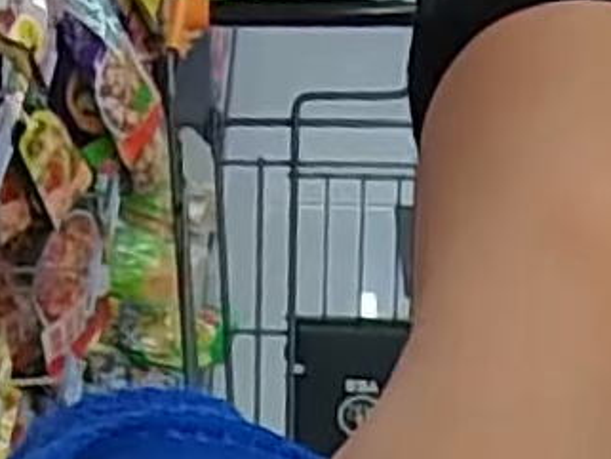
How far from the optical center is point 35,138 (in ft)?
4.150

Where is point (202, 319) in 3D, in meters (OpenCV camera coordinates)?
(-0.158, 0.135, 1.882)

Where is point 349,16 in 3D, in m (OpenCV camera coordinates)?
(0.037, -0.188, 1.094)

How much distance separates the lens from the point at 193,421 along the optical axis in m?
0.192

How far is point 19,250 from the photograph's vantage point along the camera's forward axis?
1529 mm

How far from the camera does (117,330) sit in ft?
5.987

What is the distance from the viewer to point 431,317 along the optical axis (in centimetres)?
18.9

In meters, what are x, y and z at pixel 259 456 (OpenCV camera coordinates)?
(-0.007, 0.035, 0.194)

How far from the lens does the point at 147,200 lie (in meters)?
2.055

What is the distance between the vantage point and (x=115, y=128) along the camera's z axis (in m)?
1.449

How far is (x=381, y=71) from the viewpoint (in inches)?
43.55

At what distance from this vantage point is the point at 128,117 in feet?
4.774
